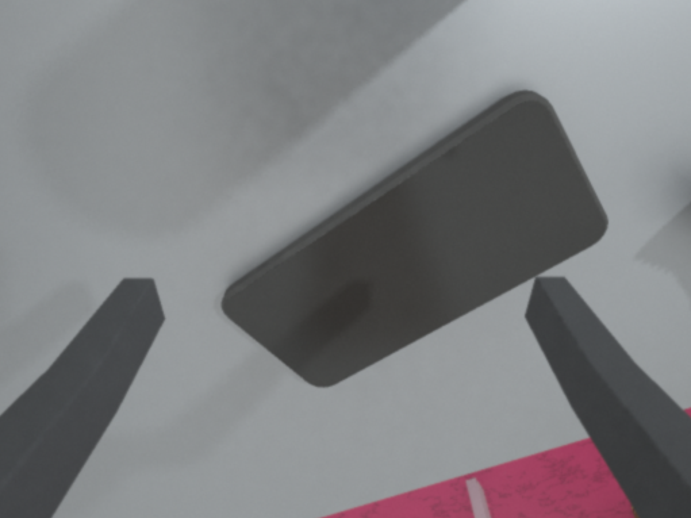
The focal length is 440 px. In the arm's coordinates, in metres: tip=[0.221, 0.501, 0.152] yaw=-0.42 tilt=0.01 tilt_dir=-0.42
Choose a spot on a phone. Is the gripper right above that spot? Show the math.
Phone: pixel (425, 245)
Spot straight below the gripper: (344, 187)
Gap right in the picture ~ 0.032 m
Gap up in the picture ~ -0.021 m
Picture right, in the arm's axes = (cos(yaw), sin(yaw)) = (cos(-0.42), sin(-0.42)) = (0.913, -0.408)
Picture up, in the arm's axes = (-sin(yaw), cos(yaw)) = (0.408, 0.913)
Move = gap right * picture right + gap up * picture up = 0.032 * (0.913, -0.408) + (-0.021) * (0.408, 0.913) = (0.021, -0.032) m
New position = tip + move = (0.221, 0.501) + (0.021, -0.032) = (0.242, 0.469) m
Length of the move = sqrt(0.021**2 + (-0.032)**2) = 0.038 m
Lined up (within 0.02 m)? 0.038 >= 0.02, so no
